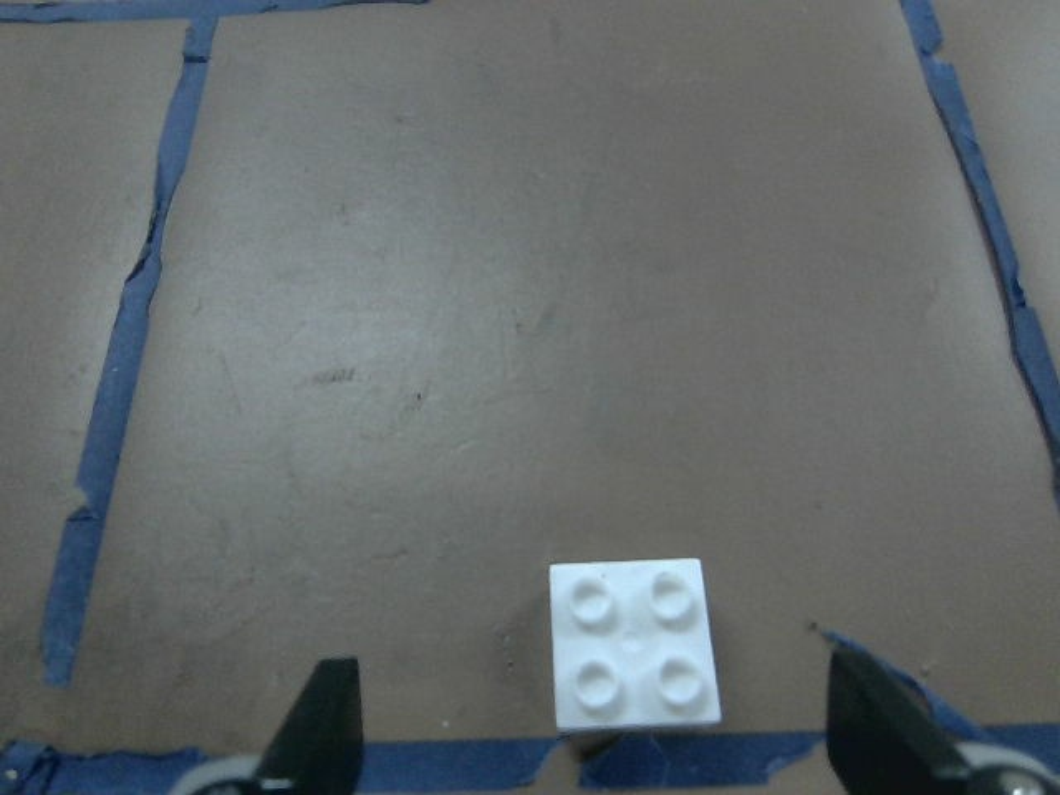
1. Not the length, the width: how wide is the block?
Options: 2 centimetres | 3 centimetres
3 centimetres
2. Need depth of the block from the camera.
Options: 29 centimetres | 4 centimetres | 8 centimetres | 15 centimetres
15 centimetres
